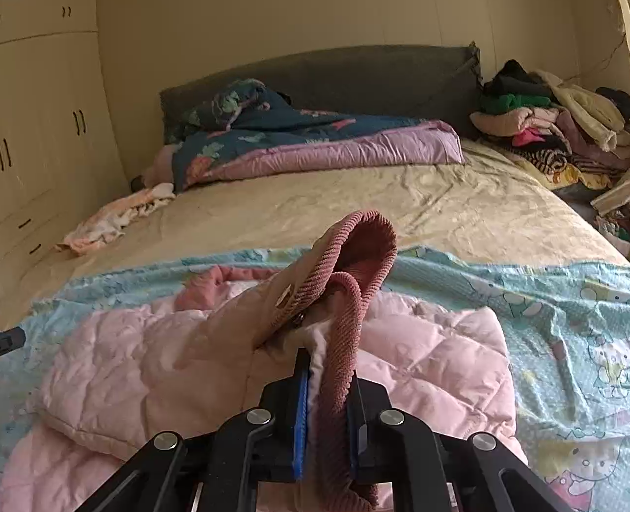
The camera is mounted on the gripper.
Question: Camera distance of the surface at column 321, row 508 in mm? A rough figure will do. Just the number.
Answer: 77

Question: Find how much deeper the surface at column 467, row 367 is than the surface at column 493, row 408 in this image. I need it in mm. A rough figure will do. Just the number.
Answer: 32

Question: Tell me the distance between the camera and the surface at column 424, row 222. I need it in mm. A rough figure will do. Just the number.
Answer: 598

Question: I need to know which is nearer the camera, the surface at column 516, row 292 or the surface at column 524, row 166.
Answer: surface at column 516, row 292

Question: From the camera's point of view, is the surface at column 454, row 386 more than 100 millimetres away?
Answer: yep

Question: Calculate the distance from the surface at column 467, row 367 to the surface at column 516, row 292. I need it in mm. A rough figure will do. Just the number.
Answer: 187

